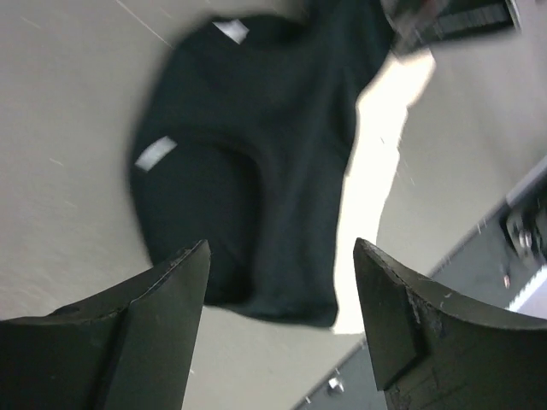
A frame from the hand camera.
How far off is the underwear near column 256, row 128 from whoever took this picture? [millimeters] 247 millimeters
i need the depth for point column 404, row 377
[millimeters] 88 millimeters
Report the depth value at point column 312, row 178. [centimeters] 27.0 centimeters
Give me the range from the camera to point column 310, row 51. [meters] 0.252 meters
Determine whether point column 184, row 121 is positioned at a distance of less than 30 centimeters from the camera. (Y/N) Y
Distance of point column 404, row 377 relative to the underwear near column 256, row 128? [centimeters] 19.5 centimeters
